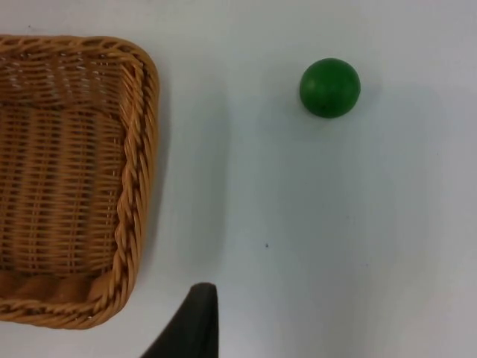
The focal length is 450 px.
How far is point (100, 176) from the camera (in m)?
0.342
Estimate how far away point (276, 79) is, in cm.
37.1
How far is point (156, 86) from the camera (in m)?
0.314
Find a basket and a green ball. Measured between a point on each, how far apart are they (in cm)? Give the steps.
Basket: pixel (138, 186), depth ~ 29.2 cm
Green ball: pixel (329, 88), depth ~ 33.1 cm
Gap in the image plane ~ 14.9 cm
Depth gap = 33.1 - 29.2 = 3.9 cm
Total distance = sqrt(gap in the image plane**2 + depth gap**2) = sqrt(14.9**2 + 3.9**2) = 15.4 cm
